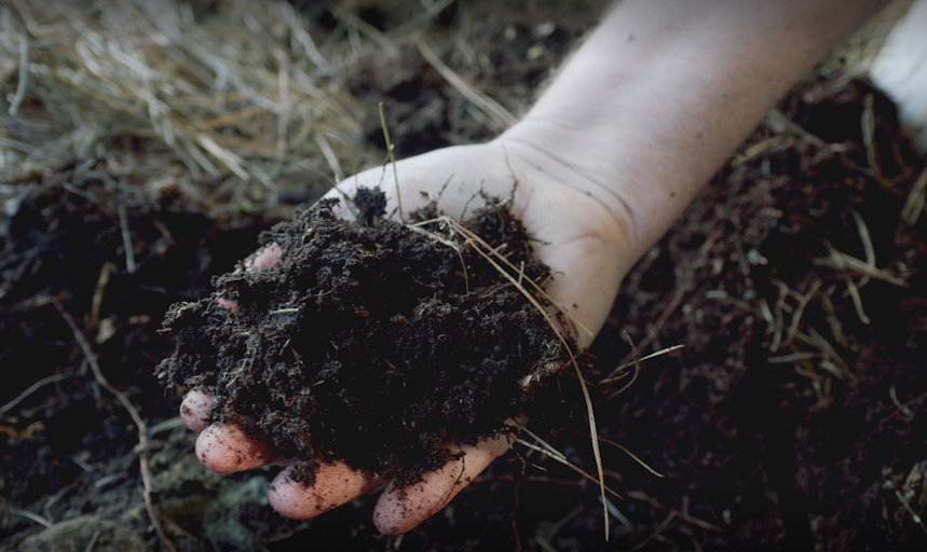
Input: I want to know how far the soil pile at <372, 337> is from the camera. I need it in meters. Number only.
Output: 0.200
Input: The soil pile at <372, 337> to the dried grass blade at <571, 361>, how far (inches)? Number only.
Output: 2.7
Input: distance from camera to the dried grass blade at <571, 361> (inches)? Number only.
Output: 8.3
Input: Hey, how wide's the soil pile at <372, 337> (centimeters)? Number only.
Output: 9.4
